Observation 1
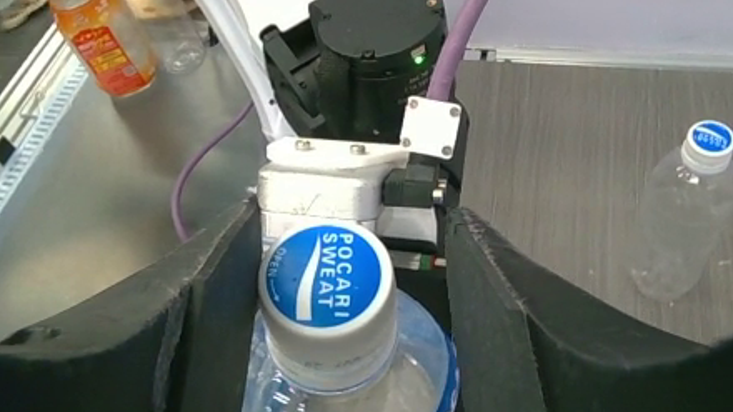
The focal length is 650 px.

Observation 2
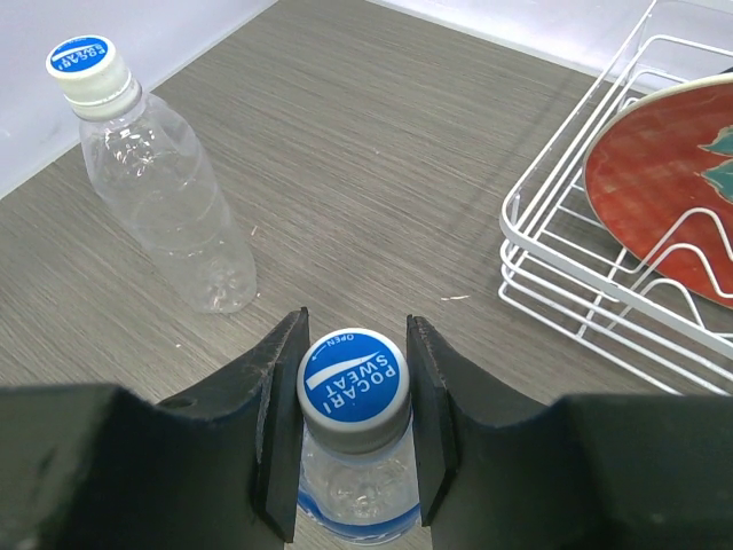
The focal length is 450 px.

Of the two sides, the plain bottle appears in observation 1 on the right.
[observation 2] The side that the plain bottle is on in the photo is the left.
